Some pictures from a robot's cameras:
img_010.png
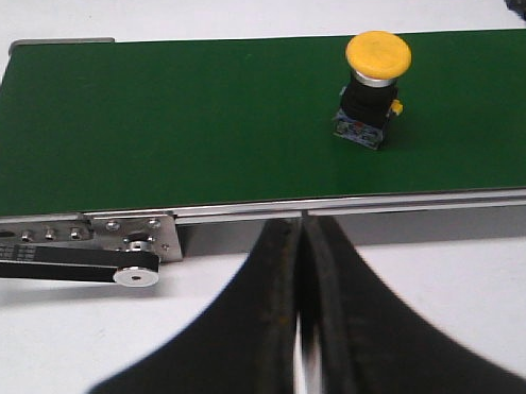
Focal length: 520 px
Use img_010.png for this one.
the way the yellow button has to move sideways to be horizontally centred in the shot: left.
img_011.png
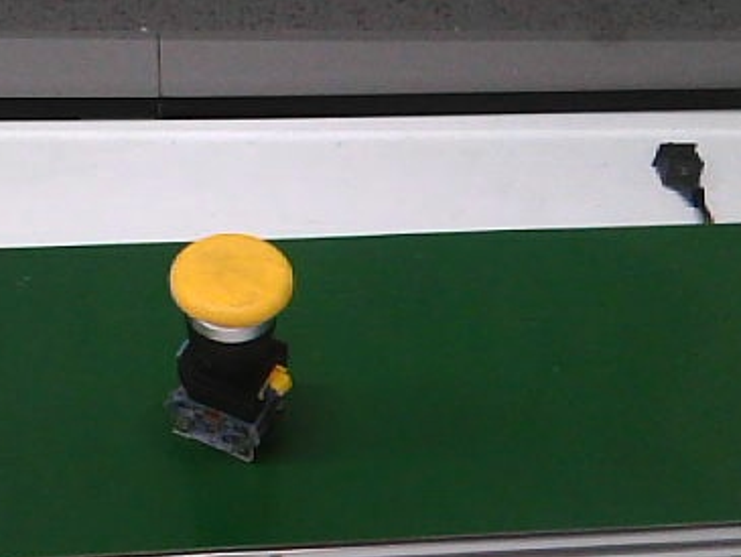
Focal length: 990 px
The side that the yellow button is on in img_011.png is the left.
